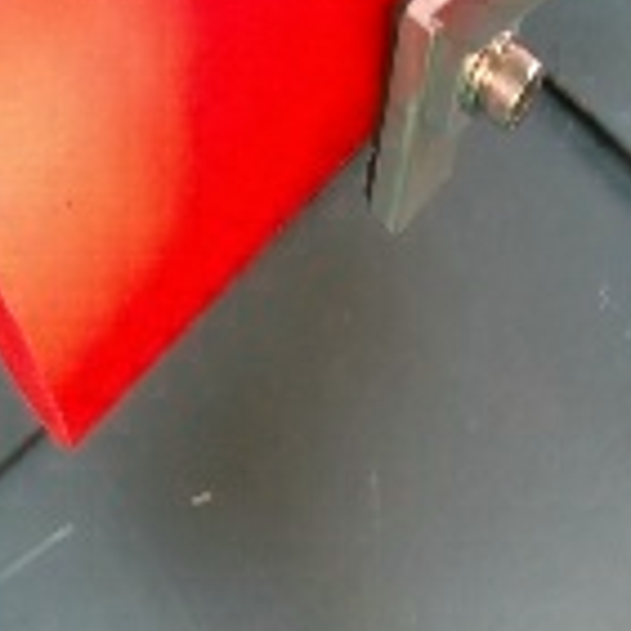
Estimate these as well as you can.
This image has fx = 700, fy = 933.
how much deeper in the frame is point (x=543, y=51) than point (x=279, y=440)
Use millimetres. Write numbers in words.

Seventy-six millimetres.

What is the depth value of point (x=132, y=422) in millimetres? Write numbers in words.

Two hundred seventy millimetres.

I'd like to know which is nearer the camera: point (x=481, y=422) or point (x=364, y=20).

Point (x=364, y=20).

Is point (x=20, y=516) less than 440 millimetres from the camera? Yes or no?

Yes.

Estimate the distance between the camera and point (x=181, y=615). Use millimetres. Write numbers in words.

Two hundred forty-seven millimetres.

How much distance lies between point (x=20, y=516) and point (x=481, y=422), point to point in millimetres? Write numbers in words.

One hundred seventy-six millimetres.

